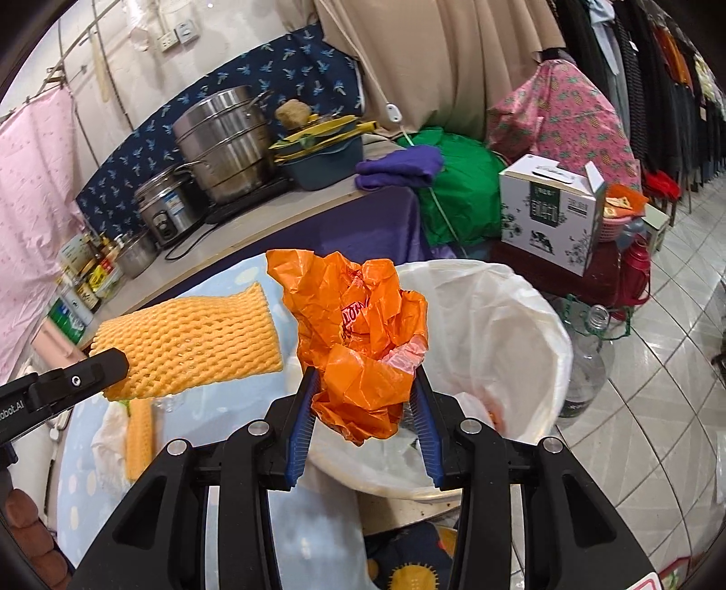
pixel x=369, y=314 depth: 4.5 inches.
pixel x=544, y=204 depth: 21.6 inches.
pixel x=549, y=345 depth: 7.4 inches.
